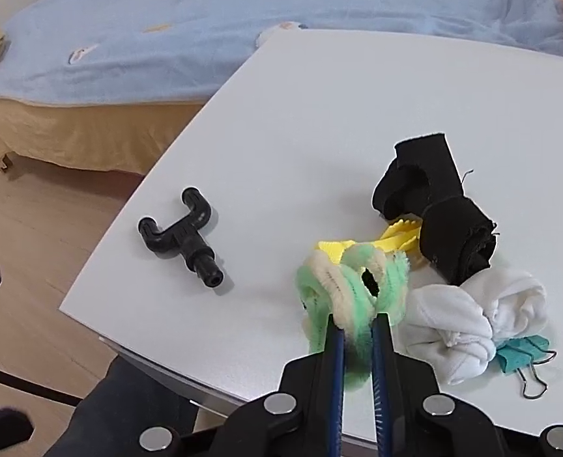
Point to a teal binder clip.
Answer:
(524, 354)

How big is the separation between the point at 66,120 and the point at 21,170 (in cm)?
81.3

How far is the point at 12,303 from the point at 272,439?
3.994 feet

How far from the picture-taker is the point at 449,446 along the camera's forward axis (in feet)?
0.208

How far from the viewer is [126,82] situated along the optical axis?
2.195ft

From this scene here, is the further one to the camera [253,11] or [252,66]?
[253,11]

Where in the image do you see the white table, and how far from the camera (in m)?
(387, 100), 0.311 m

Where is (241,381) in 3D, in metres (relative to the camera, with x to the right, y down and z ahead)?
(-0.023, 0.078, 0.196)

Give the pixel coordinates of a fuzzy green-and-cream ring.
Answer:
(354, 289)

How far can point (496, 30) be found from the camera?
0.421 meters

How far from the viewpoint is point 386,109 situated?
0.996 feet

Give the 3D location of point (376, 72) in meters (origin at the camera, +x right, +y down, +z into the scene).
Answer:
(0.083, -0.144, 0.342)

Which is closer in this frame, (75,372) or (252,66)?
(252,66)

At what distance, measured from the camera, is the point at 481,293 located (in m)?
0.161

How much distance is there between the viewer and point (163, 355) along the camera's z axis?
21.5cm

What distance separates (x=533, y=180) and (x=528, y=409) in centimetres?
15.4

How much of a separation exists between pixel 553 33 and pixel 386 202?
399 millimetres

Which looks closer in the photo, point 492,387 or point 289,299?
point 492,387

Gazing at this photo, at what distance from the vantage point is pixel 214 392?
0.684 feet

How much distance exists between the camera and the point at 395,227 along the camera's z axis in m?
0.207
